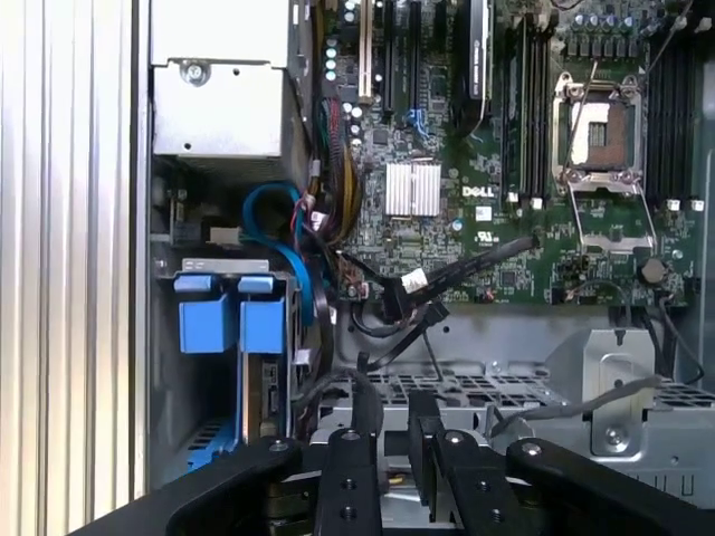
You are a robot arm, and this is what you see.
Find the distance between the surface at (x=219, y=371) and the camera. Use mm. 340 millimeters
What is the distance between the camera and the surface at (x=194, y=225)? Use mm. 237 millimeters
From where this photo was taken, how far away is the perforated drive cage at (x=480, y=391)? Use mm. 325 millimeters
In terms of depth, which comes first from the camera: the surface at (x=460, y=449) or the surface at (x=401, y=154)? The surface at (x=460, y=449)
